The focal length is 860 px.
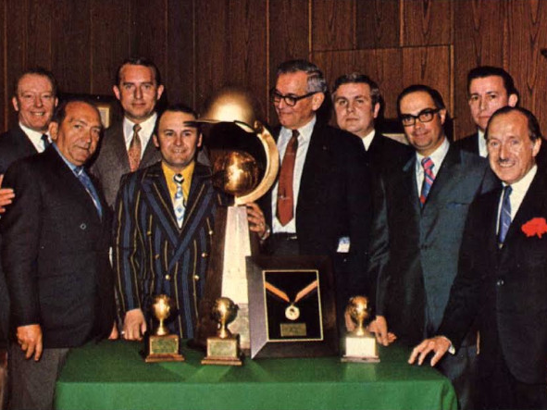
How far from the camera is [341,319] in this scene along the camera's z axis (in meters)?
3.49

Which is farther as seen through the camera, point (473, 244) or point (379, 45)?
point (379, 45)

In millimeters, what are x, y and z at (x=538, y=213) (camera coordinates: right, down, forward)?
(981, 31, 3209)

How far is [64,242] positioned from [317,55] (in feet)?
9.00

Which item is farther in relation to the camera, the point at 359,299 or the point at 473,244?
the point at 473,244

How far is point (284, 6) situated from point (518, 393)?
3.46m

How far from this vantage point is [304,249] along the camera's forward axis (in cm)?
390

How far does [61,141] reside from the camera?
3766 mm

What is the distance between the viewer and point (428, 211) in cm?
387

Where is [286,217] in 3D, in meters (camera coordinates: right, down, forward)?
(0.06, 0.05, 3.95)

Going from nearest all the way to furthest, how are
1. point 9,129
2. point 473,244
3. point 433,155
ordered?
point 473,244, point 433,155, point 9,129

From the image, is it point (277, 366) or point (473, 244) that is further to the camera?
point (473, 244)

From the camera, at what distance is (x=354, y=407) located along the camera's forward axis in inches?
99.8

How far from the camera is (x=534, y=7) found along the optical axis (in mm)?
5307

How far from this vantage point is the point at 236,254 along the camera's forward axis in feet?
9.62

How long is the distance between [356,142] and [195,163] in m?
0.80

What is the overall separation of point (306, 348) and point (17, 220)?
4.65 feet

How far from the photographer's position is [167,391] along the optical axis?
2.51 metres

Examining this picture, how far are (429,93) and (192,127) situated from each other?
1.14 metres

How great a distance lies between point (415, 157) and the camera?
4.05m

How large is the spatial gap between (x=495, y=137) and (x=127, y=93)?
2029mm

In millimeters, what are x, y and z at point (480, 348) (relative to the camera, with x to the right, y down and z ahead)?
(805, 557, 3362)

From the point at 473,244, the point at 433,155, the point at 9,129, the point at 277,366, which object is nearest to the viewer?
the point at 277,366
